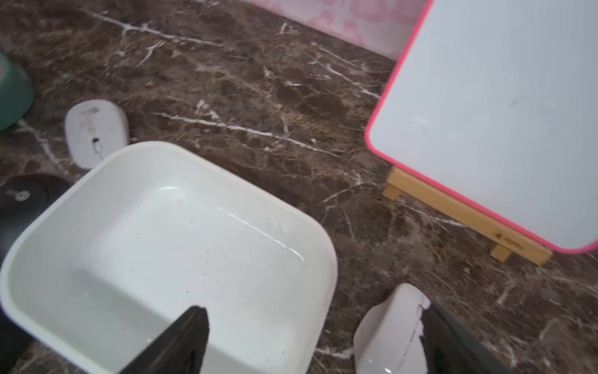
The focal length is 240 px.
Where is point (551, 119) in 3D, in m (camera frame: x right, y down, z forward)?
(0.246, -0.061, 0.222)

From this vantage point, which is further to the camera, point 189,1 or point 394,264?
point 189,1

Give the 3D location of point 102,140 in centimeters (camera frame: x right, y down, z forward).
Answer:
(-23.3, -5.3, 30.4)

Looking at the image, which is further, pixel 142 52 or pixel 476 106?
pixel 142 52

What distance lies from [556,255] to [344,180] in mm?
314

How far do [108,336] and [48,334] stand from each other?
0.218ft

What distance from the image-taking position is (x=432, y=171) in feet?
0.941

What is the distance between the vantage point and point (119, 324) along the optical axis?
24.2 cm

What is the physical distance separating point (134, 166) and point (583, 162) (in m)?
0.456

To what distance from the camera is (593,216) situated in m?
0.242

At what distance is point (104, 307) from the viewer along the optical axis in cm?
24.7

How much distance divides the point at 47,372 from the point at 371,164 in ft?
1.298

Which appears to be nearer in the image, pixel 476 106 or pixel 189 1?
pixel 476 106

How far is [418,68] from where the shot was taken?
246mm

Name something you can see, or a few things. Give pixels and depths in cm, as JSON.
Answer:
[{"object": "white mouse", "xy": [384, 339], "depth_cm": 23.1}]

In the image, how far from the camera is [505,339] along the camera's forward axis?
27.0 cm

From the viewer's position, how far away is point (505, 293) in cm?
29.4

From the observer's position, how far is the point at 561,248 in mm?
267
